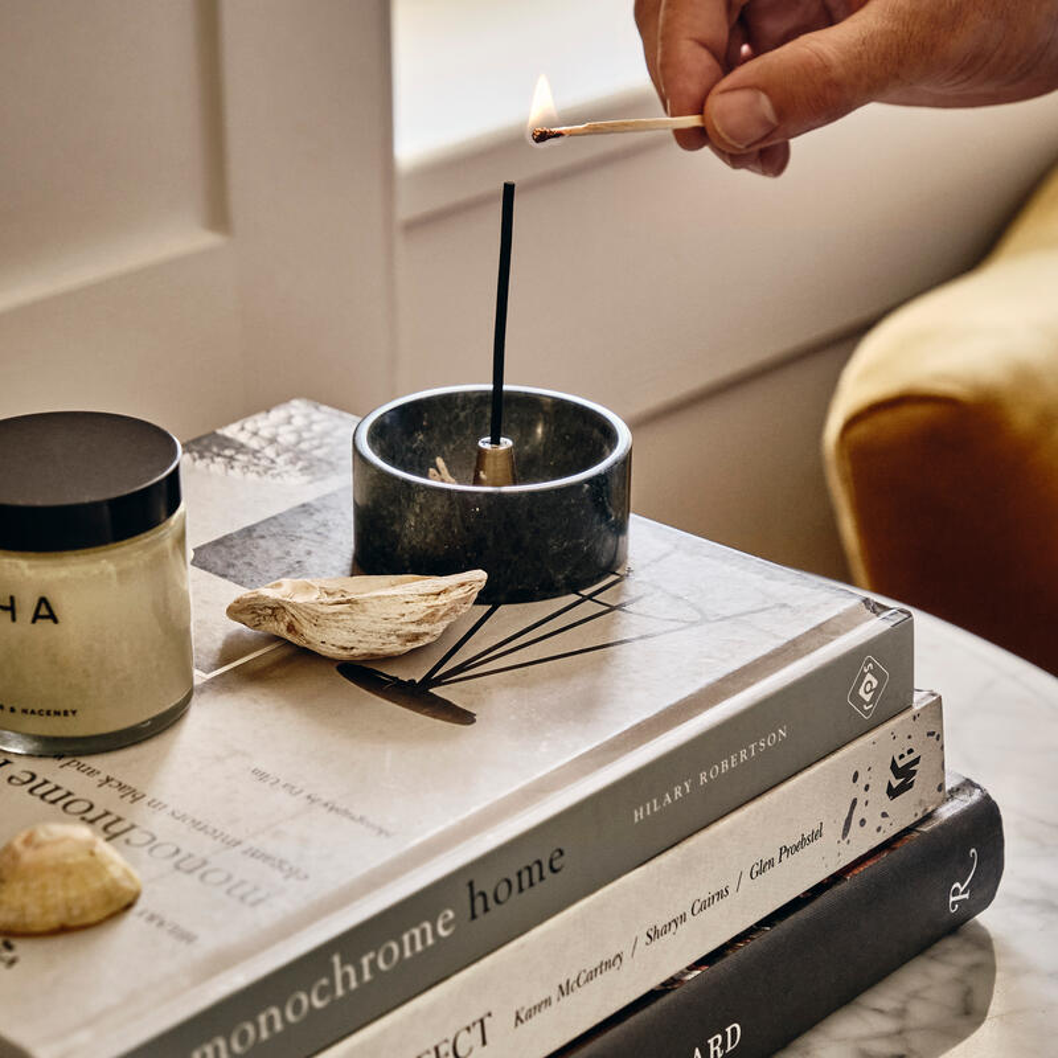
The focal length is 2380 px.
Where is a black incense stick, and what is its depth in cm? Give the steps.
Location: (501, 312)
Edge pixels: (493, 442), (509, 183)
Apparent span = sqrt((509 - 493)^2 + (442 - 183)^2) = 259 px
Physical span ≈ 9.3 cm
Depth = focal length * physical span / apparent span = 2380 * 9.3 / 259 = 85.5 cm
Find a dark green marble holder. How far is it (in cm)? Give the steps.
Location: (486, 519)
Edge pixels: (353, 482), (628, 500)
Apparent span = sqrt((628 - 353)^2 + (500 - 482)^2) = 276 px
Physical span ≈ 9.9 cm
Depth = focal length * physical span / apparent span = 2380 * 9.9 / 276 = 85.4 cm
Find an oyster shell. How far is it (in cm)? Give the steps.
Location: (359, 612)
Edge pixels: (232, 618), (472, 602)
Apparent span = sqrt((472 - 232)^2 + (618 - 602)^2) = 241 px
Physical span ≈ 8.2 cm
Depth = focal length * physical span / apparent span = 2380 * 8.2 / 241 = 81.0 cm
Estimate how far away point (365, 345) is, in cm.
113.8
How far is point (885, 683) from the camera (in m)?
0.855
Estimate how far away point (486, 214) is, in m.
1.197
